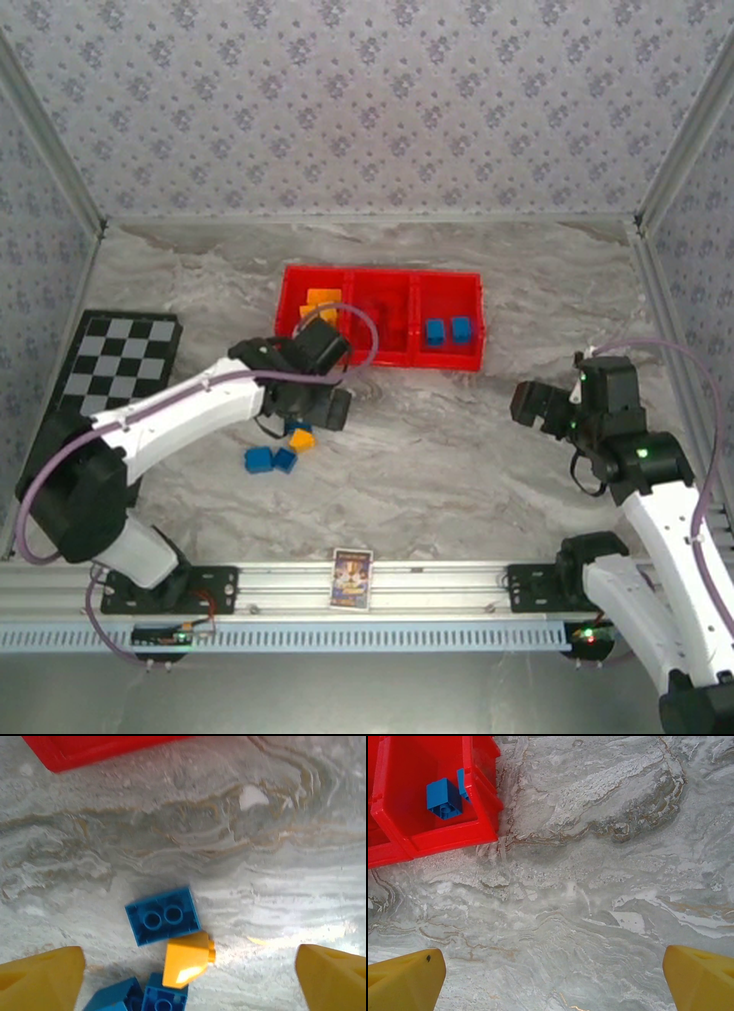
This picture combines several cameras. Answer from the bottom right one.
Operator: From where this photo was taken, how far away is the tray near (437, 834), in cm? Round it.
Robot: 26
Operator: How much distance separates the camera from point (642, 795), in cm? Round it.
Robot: 25
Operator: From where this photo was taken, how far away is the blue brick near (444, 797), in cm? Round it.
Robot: 29
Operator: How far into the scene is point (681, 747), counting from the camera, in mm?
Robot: 255
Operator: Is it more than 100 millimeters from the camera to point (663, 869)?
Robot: yep
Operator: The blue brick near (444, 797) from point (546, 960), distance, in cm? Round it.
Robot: 24
